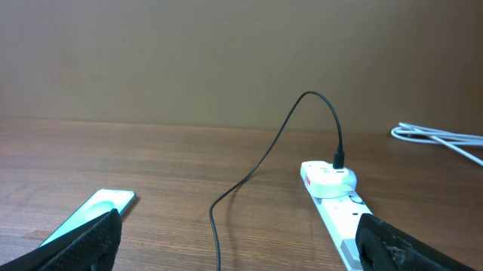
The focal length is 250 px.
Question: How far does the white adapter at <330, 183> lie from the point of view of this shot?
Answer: From where the picture was taken, the white adapter at <330, 183> is about 346 mm away.

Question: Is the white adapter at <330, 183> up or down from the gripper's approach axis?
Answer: In the gripper's frame, the vertical direction toward the white adapter at <330, 183> is down.

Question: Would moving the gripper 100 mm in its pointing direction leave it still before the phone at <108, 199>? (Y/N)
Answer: Y

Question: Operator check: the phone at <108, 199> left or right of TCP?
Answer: The phone at <108, 199> lies to the gripper's left.

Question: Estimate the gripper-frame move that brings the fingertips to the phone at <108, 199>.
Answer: In the tool frame, the offset from the fingertips to the phone at <108, 199> is 203 mm to the left, 175 mm down and 226 mm forward.

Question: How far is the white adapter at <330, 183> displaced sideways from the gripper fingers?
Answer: The left/right gap between the gripper fingers and the white adapter at <330, 183> measures 129 mm to the right.

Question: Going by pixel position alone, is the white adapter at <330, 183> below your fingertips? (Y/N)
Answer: N.

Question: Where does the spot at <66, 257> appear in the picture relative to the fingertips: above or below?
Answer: In the picture, the spot at <66, 257> is below the fingertips.

